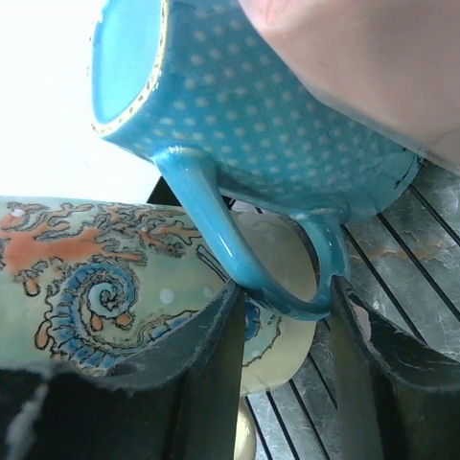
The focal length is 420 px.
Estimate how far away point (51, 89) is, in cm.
34.3
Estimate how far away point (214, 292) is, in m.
0.151
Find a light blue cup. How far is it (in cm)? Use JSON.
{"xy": [202, 104], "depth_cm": 10.0}
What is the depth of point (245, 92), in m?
0.100
